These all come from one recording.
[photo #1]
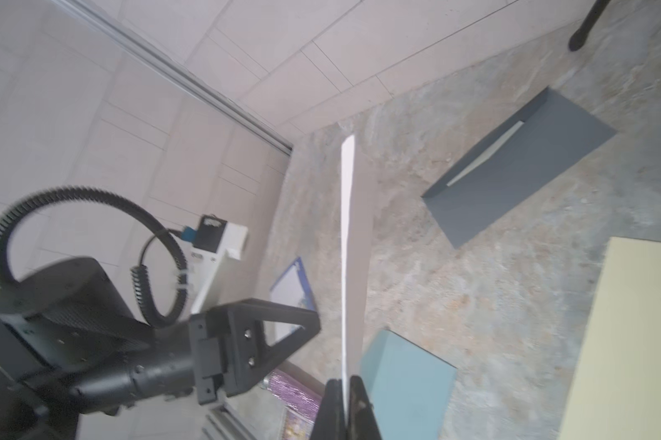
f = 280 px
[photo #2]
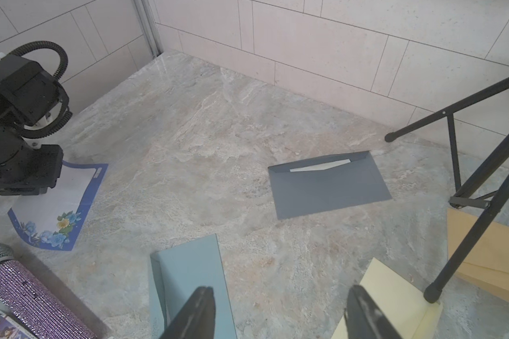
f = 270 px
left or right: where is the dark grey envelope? right
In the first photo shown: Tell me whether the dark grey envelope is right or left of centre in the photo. right
